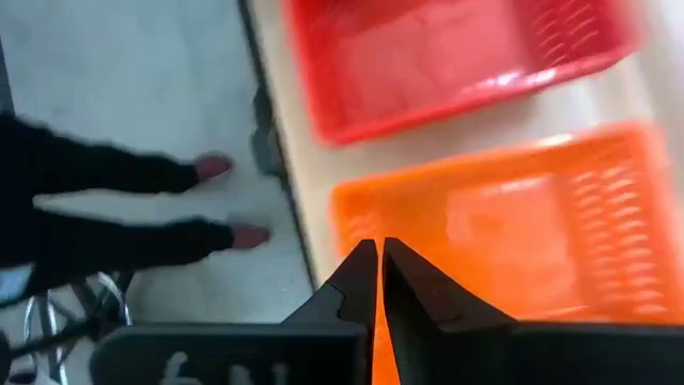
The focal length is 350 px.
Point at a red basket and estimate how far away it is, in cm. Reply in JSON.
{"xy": [449, 54], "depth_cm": 22.9}
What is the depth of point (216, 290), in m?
1.272
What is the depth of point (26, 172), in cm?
63.4
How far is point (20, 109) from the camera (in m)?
1.486
